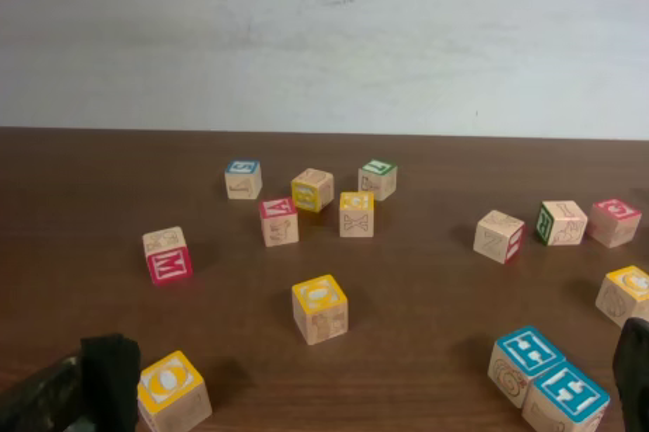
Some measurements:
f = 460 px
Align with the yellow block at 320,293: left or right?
Left.
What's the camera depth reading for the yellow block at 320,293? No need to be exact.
Roughly 0.31 metres.
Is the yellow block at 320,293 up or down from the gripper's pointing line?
Down.
